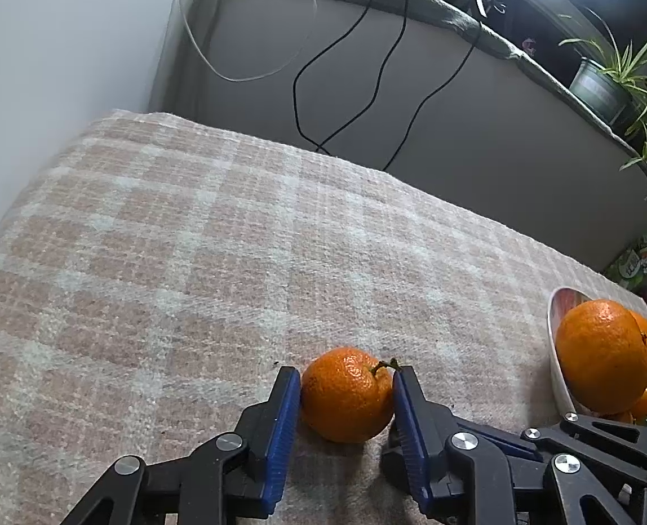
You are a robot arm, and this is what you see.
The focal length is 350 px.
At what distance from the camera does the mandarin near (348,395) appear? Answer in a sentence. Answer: Seen from the camera, the mandarin near (348,395) lies at a depth of 4.4in.
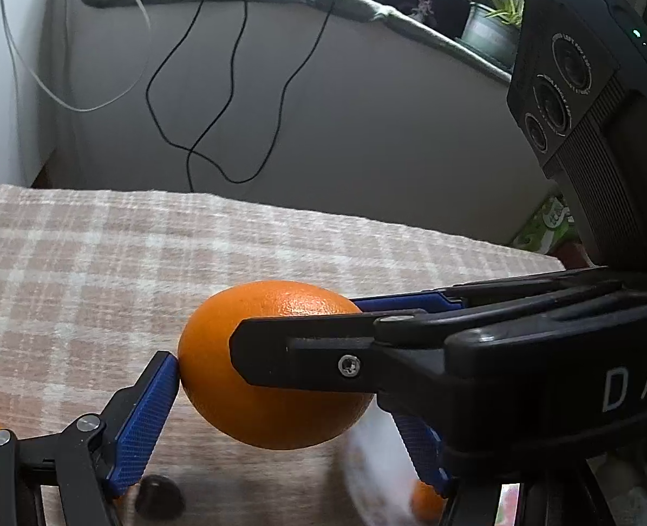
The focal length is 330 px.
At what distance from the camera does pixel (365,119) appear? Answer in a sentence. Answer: Seen from the camera, pixel (365,119) lies at a depth of 20.6in.
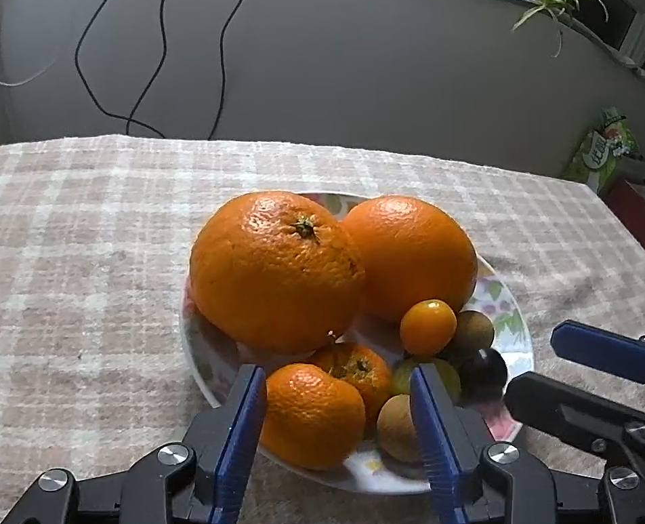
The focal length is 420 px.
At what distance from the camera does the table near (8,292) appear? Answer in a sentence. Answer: Seen from the camera, the table near (8,292) lies at a depth of 7.2in.
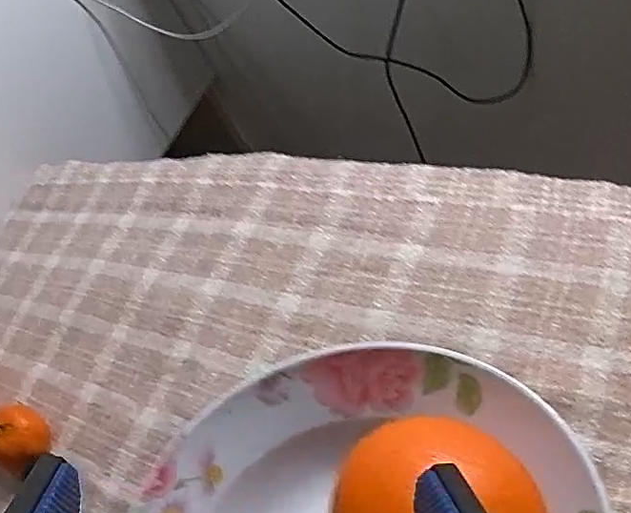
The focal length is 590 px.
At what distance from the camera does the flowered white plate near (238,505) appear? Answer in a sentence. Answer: Seen from the camera, the flowered white plate near (238,505) lies at a depth of 8.4in.
